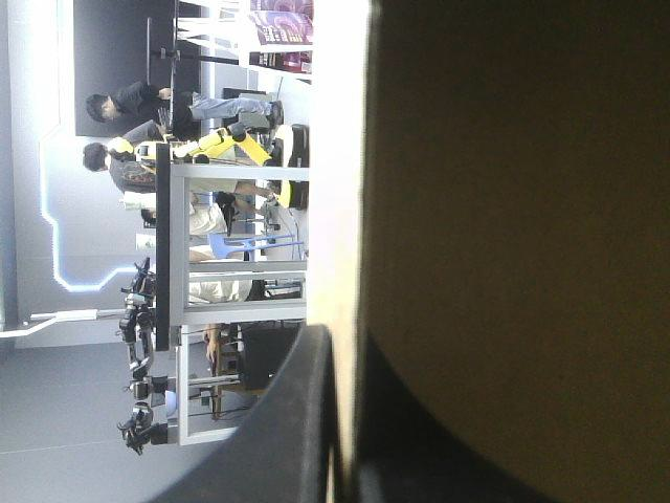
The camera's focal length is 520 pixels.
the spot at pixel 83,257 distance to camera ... 15.5 ft.
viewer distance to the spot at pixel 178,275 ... 5.9 ft.
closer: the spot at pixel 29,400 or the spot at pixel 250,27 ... The spot at pixel 250,27.
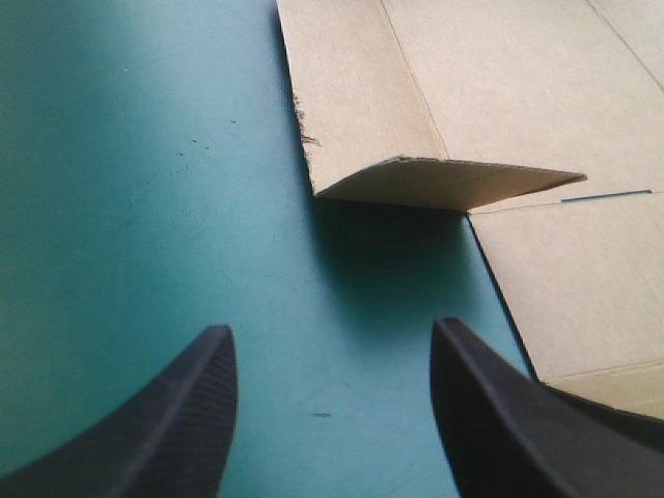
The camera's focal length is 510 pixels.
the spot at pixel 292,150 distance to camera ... 1.1 ft.
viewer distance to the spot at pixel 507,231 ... 1.0 ft.
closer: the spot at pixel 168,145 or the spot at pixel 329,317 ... The spot at pixel 329,317.
